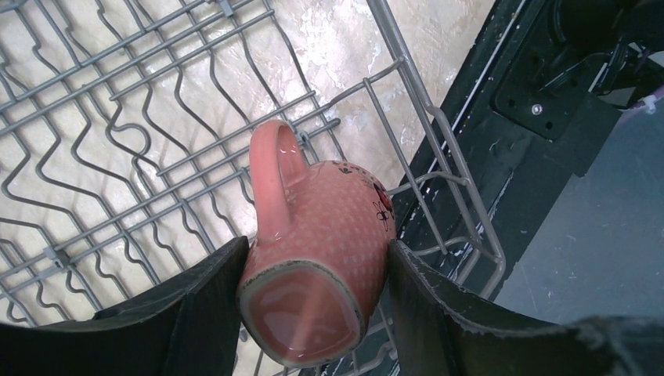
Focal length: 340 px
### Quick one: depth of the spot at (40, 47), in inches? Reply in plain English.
In this image, the depth of the spot at (40, 47) is roughly 10.5in.

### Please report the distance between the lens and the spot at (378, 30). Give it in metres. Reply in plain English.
The spot at (378, 30) is at a depth of 0.282m.

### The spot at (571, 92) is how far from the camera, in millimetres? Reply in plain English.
The range from the camera to the spot at (571, 92) is 288mm.

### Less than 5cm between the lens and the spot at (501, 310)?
nope

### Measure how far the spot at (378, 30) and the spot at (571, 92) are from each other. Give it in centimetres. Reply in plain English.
distance from the spot at (378, 30) to the spot at (571, 92) is roughly 17.5cm

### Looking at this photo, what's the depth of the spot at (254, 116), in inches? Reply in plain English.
The z-distance from the camera to the spot at (254, 116) is 11.3in.

